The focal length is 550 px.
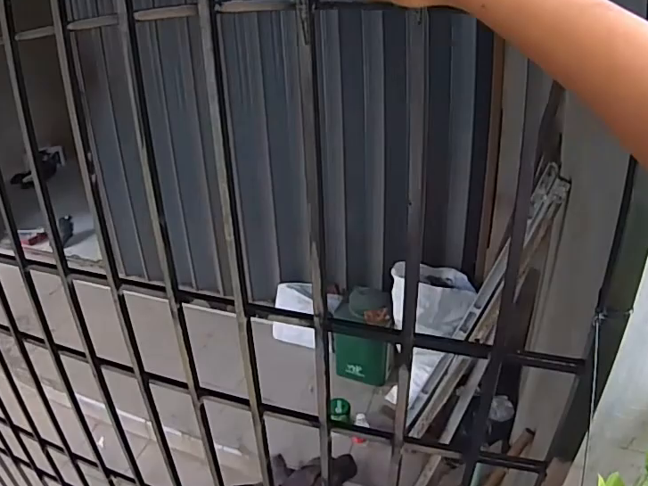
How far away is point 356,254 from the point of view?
229.9cm

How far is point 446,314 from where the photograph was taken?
2.088 metres

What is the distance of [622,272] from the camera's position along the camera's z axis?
1.689ft

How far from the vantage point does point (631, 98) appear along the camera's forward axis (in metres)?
0.253

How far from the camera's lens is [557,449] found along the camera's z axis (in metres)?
0.656

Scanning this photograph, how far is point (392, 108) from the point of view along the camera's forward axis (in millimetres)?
2065

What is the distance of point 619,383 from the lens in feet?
2.215

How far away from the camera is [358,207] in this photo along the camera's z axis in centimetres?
223.0
